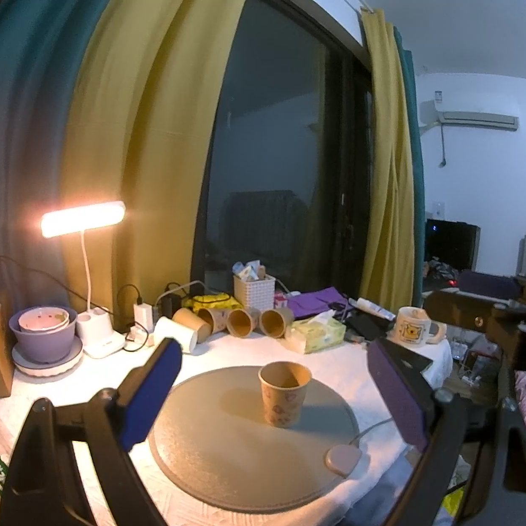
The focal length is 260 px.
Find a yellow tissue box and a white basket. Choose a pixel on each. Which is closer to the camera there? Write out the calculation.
Yellow tissue box: pixel (306, 335), depth: about 57.9 cm
White basket: pixel (256, 294), depth: about 75.9 cm
Compare the depths: 57.9 < 75.9
Answer: yellow tissue box
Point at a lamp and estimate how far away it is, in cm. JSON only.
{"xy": [97, 334], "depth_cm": 48.2}
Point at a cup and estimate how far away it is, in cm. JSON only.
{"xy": [284, 381], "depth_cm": 38.3}
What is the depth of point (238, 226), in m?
0.947
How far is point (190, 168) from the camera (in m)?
0.608
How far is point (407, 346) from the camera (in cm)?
60.1
